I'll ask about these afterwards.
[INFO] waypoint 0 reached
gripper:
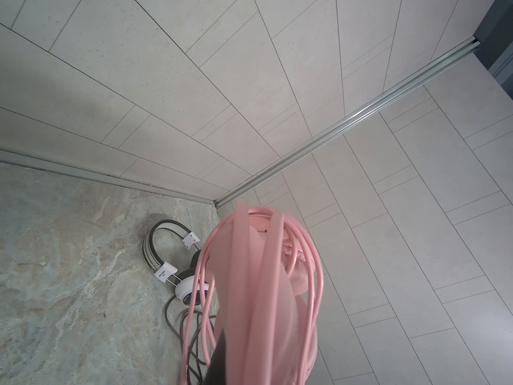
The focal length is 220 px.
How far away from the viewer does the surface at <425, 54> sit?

66.7 cm.

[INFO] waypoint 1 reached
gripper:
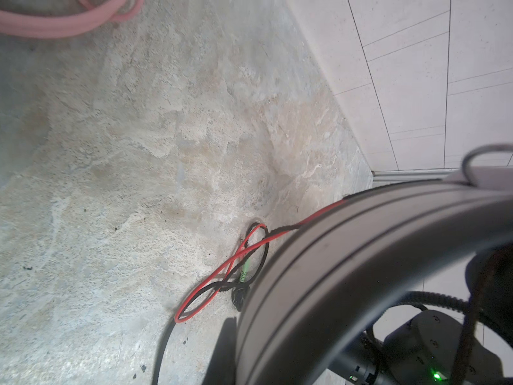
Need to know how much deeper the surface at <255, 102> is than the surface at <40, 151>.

17.8 cm.

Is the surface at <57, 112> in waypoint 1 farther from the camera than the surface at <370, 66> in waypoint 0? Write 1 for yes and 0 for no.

0

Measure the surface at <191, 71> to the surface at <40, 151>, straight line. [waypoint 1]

15.3 cm.

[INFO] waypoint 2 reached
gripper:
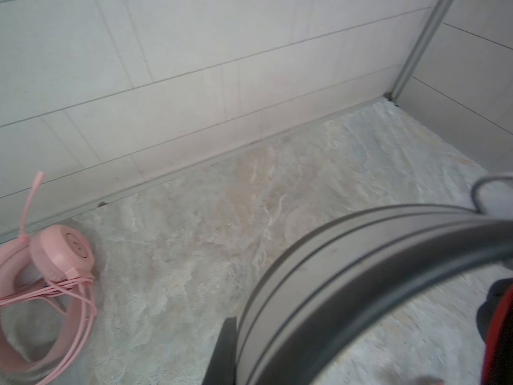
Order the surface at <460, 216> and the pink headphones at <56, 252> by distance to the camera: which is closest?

The surface at <460, 216>.

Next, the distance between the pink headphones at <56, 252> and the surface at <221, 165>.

35.9 cm.

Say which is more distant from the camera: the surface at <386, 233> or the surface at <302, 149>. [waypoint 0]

The surface at <302, 149>.

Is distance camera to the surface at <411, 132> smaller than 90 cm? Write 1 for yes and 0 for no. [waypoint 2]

1

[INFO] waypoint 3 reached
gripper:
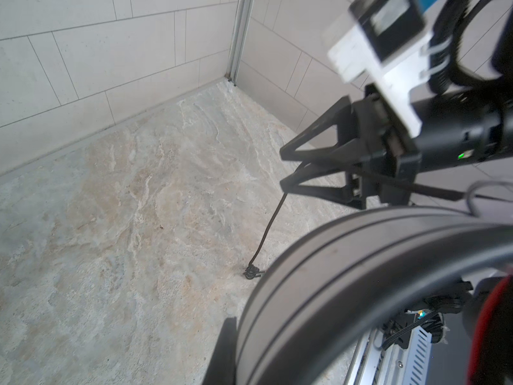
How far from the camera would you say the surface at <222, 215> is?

48.7 cm.

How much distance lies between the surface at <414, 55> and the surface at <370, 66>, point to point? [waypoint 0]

14.6 cm.

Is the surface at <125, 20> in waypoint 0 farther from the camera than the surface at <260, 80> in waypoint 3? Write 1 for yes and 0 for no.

0

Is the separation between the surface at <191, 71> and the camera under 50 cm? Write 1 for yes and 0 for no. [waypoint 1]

1

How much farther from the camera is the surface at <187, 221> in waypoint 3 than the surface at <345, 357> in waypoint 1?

20.6 cm.

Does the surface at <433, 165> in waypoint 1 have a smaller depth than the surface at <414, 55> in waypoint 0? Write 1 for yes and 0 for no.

0

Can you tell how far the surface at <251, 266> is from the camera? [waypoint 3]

43.8 cm.

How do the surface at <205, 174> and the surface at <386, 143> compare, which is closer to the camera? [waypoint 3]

The surface at <386, 143>.

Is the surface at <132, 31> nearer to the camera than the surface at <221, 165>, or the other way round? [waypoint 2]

The surface at <132, 31>.

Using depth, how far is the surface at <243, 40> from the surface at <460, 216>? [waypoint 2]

46.9 cm.

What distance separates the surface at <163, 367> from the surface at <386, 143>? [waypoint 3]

40.2 cm.

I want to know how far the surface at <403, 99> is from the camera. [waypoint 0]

76.9 cm.

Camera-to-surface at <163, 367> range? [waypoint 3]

31.0 cm.

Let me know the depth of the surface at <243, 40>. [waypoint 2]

42.9 cm.

